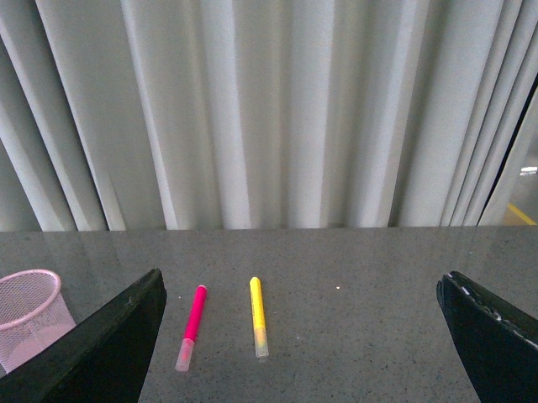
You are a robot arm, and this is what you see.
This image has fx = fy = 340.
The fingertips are 0.286 m off the table.
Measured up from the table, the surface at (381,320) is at 0.000 m.
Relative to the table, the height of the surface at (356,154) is 0.137 m.
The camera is 0.353 m above the table.
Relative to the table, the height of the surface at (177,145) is 0.171 m.
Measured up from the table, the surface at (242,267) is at 0.000 m.
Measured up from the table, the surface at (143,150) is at 0.155 m.
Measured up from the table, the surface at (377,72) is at 0.287 m.
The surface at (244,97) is 0.255 m above the table.
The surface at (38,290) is 0.080 m above the table.
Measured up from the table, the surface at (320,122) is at 0.214 m.
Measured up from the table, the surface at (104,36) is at 0.349 m.
